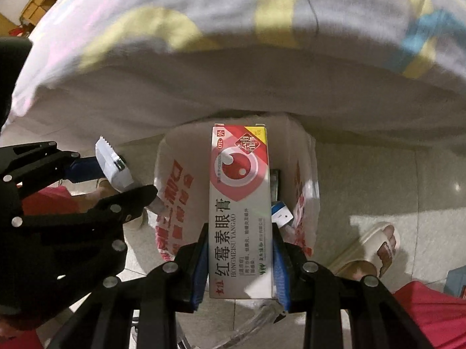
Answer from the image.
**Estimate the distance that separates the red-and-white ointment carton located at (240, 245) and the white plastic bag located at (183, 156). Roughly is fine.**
27 cm

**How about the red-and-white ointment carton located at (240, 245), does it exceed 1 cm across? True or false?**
True

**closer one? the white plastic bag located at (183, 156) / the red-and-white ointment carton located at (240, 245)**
The red-and-white ointment carton

